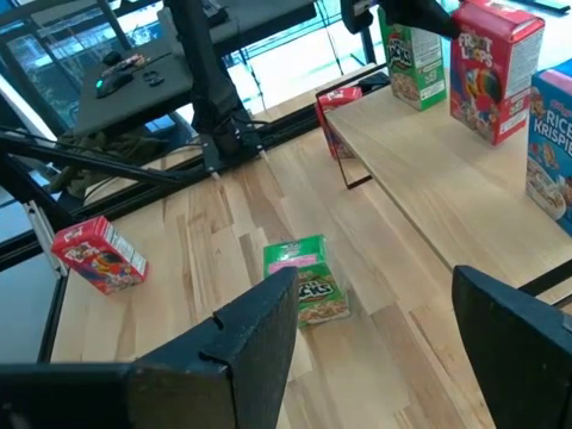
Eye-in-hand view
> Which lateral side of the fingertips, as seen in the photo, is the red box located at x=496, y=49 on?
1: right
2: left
1
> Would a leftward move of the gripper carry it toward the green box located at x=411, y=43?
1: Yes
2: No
2
